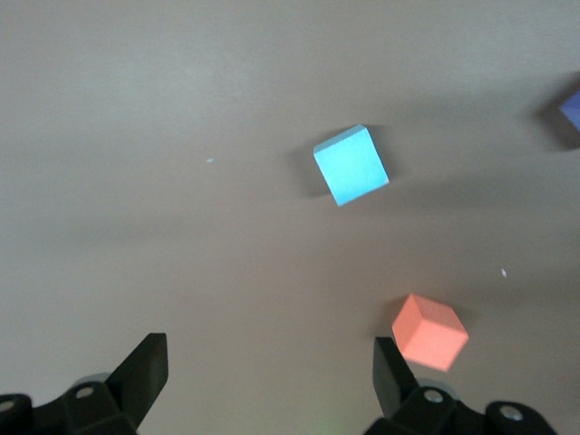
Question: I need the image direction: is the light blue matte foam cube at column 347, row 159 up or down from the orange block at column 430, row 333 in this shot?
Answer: Up

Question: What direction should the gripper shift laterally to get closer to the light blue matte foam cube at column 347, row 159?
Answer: Right

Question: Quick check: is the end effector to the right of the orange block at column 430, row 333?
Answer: No

